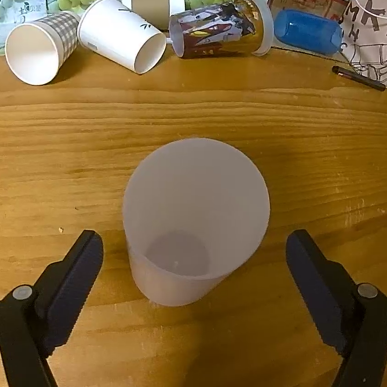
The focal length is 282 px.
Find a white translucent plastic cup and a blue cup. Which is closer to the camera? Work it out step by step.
White translucent plastic cup: pixel (194, 220), depth ≈ 10.5 cm
Blue cup: pixel (305, 31), depth ≈ 38.7 cm
Depths: 10.5 < 38.7
Closer: white translucent plastic cup
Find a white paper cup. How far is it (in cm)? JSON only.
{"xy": [122, 39], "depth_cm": 26.4}
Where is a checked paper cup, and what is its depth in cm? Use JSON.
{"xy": [39, 49], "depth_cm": 24.3}
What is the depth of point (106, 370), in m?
0.126
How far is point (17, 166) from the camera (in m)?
0.201
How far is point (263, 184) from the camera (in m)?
0.118
